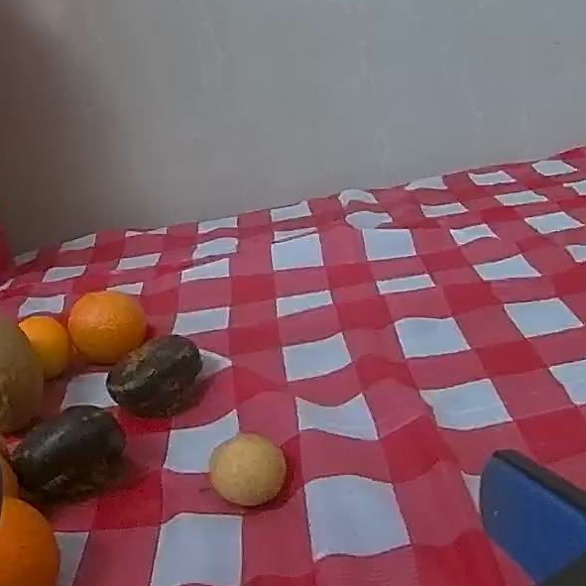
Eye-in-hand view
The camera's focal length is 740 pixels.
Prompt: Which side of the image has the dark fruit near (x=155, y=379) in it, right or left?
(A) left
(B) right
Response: (A)

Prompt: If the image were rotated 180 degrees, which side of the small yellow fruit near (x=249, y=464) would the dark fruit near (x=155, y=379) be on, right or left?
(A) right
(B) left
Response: (A)

